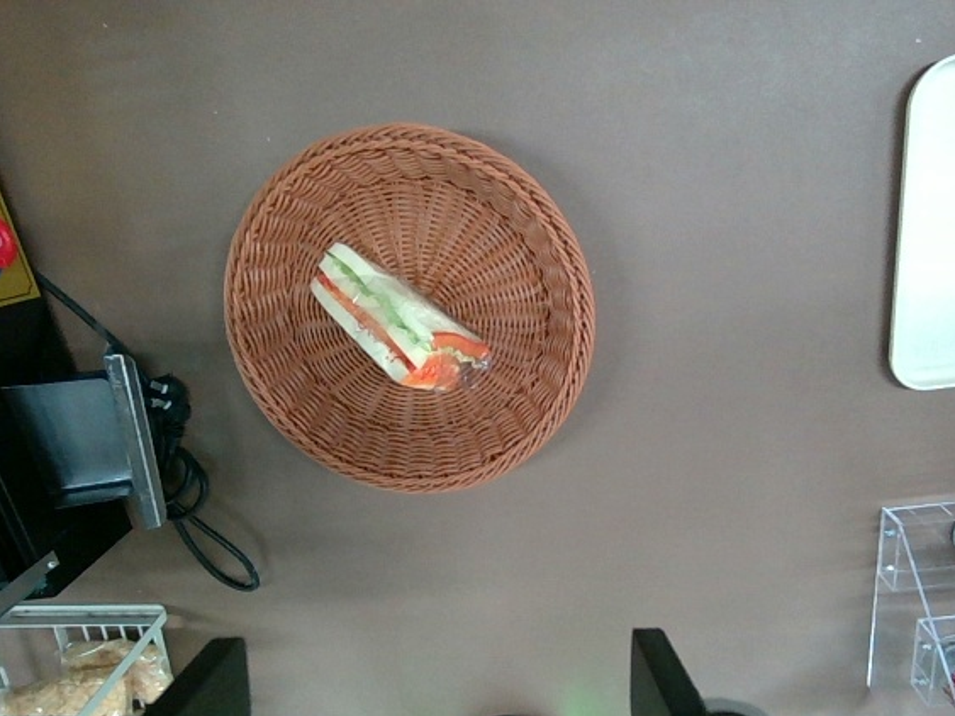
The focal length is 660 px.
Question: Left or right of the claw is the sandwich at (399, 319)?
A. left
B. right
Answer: A. left

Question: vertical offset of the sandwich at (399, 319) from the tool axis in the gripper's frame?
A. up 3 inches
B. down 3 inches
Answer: A. up 3 inches

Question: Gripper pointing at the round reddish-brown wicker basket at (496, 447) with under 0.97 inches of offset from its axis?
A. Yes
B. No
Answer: B. No

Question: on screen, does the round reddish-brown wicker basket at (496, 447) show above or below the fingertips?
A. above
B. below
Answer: A. above

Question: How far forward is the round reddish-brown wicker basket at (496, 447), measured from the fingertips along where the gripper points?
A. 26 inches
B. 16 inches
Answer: B. 16 inches

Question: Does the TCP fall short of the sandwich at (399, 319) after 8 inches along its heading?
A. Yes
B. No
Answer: A. Yes

